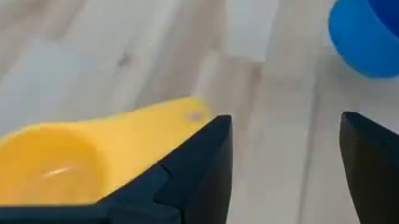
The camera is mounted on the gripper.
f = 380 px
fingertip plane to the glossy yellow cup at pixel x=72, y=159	95mm.
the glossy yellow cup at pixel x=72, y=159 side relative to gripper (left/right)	Left.
